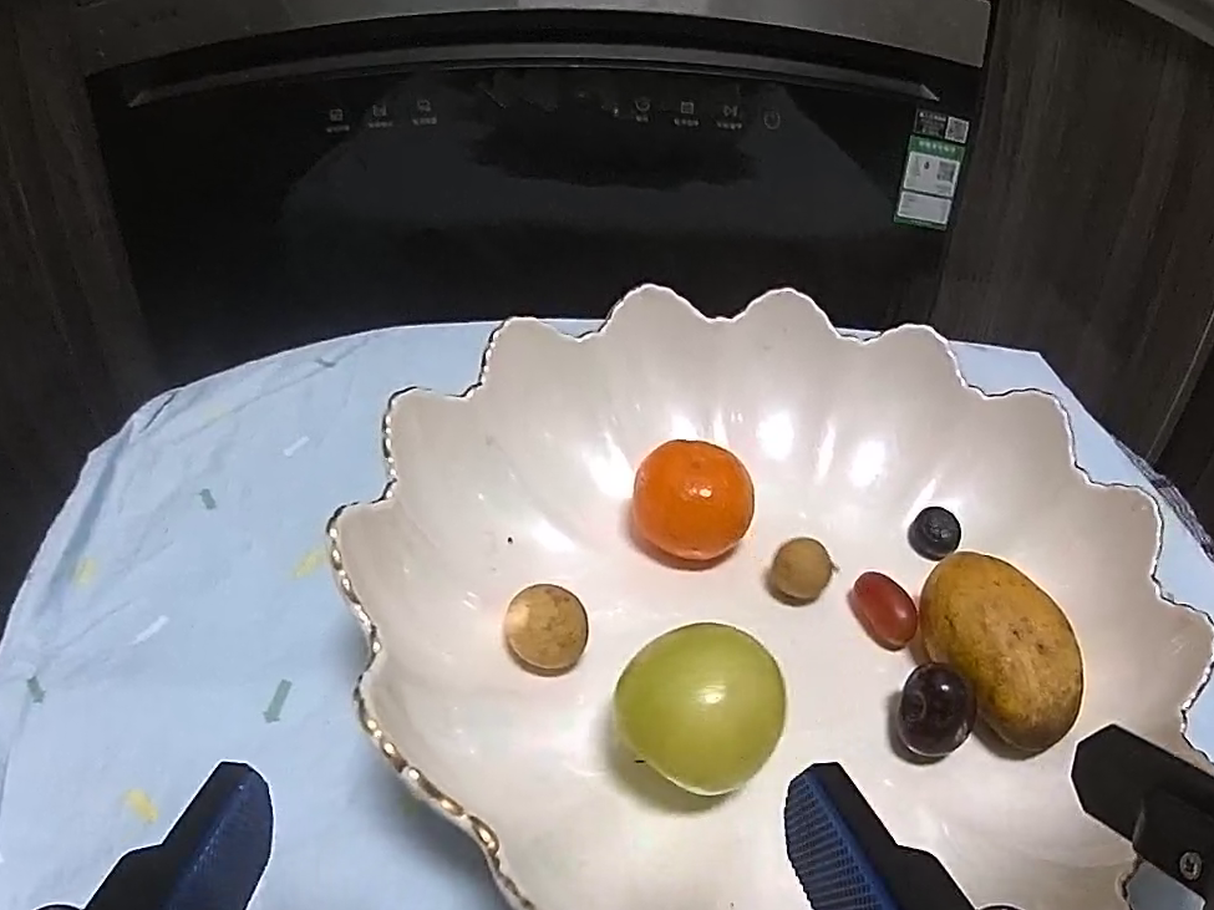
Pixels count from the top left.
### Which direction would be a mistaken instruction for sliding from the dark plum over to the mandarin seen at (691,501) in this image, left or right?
Right

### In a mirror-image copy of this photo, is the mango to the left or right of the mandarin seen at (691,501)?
Left

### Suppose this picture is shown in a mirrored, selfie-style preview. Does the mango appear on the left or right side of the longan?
Left

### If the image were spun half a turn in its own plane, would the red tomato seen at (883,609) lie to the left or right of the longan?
Left

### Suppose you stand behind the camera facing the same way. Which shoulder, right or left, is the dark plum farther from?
Left

